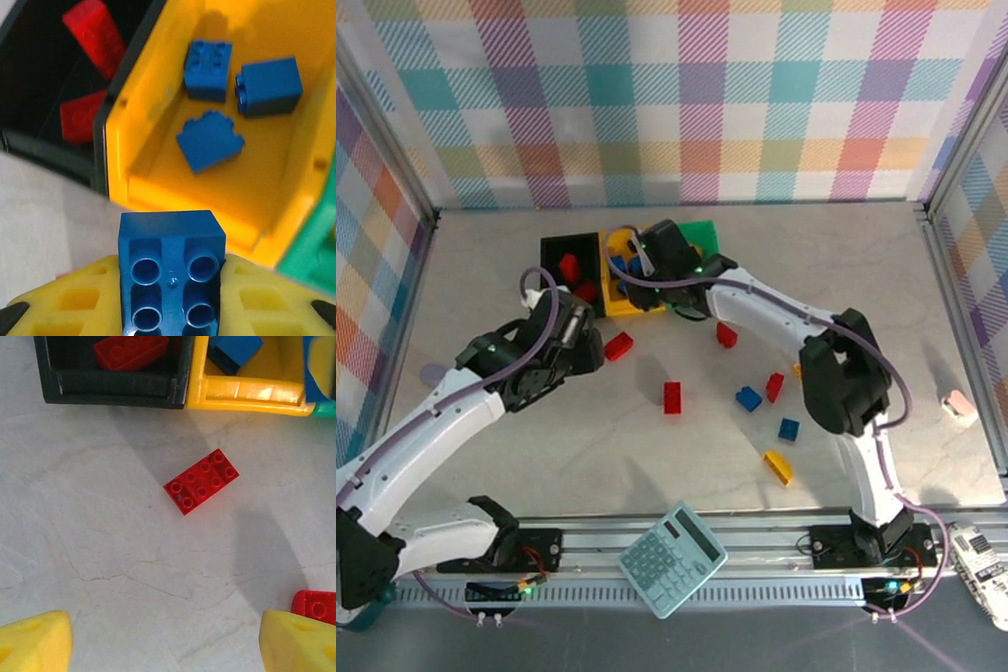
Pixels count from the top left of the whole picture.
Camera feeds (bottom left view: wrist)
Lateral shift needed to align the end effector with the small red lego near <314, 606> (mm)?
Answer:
129 mm right.
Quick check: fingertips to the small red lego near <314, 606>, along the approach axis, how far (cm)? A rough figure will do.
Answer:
14 cm.
